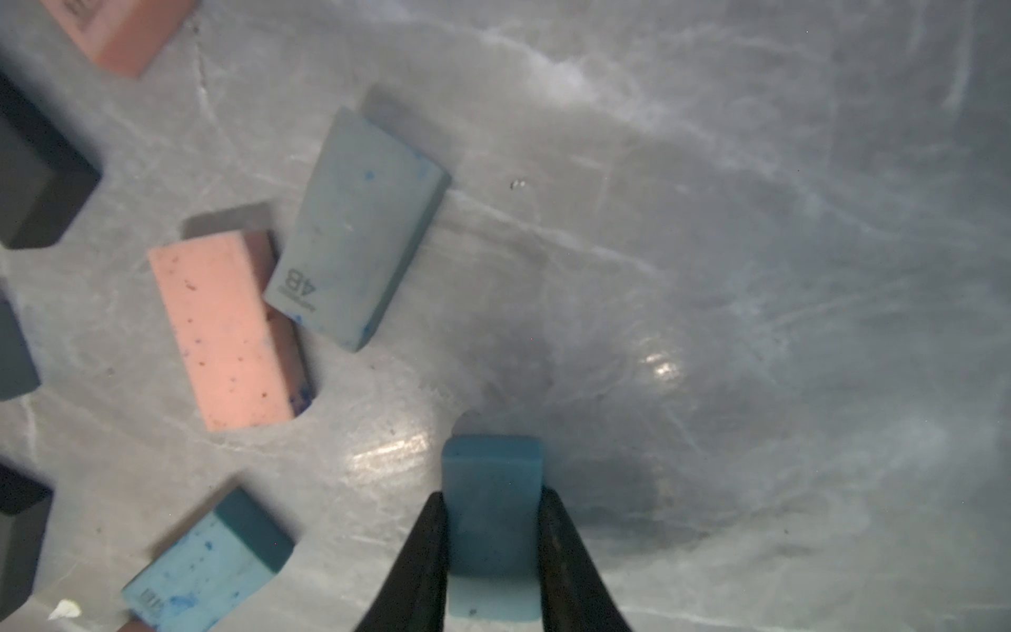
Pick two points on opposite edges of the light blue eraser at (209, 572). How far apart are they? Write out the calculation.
Physical span: about 2.4 cm
Endpoints: (179, 539), (238, 605)
Span in pixels = sqrt((238 - 179)^2 + (605 - 539)^2) = 89 px
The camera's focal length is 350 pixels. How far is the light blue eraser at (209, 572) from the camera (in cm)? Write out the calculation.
Depth = focal length * physical span / span in pixels = 350 * 2.4 / 89 = 9.4 cm
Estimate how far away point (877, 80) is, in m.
0.07
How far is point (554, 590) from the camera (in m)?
0.07
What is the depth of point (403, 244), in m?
0.08
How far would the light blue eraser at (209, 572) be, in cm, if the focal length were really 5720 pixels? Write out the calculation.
Depth = focal length * physical span / span in pixels = 5720 * 2.4 / 89 = 154.2 cm
